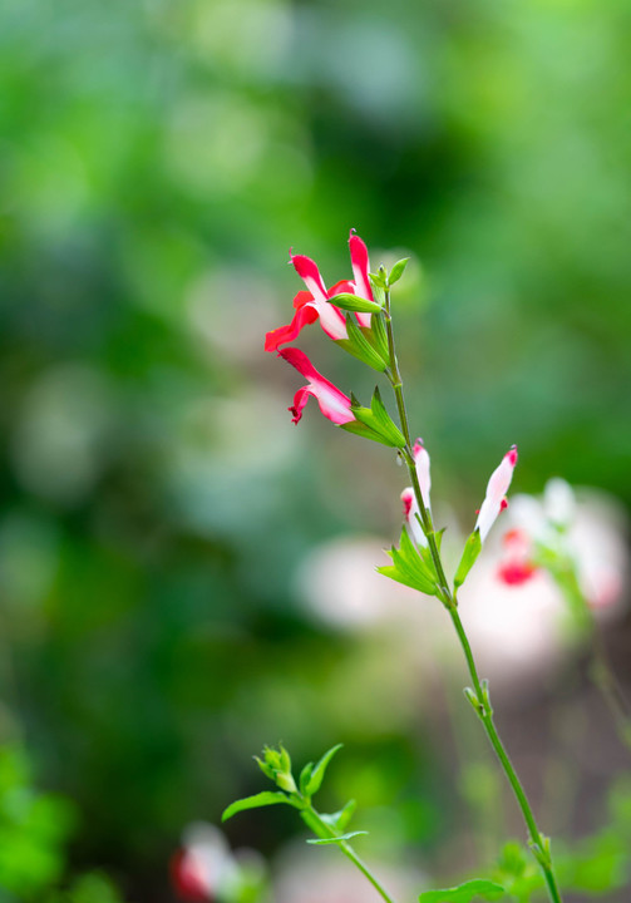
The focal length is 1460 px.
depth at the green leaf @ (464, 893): 10.2 in
